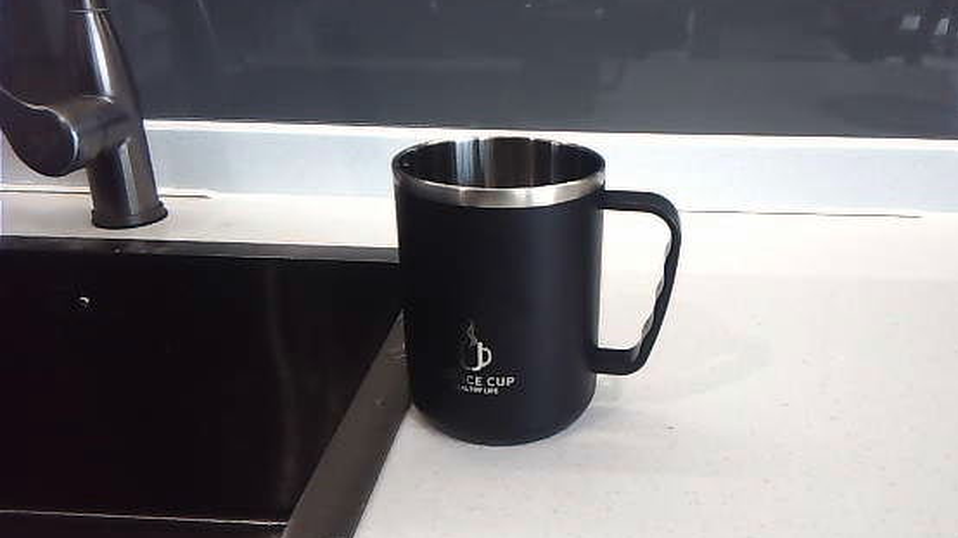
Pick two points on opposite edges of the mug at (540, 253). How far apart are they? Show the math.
Physical size ≈ 12.4 cm
Opposite edges: (532, 139), (553, 431)
Size in the image = √((553 - 532)² + (431 - 139)²) = 293 px
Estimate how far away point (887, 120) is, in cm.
59.5
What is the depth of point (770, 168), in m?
0.594
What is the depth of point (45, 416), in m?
0.399
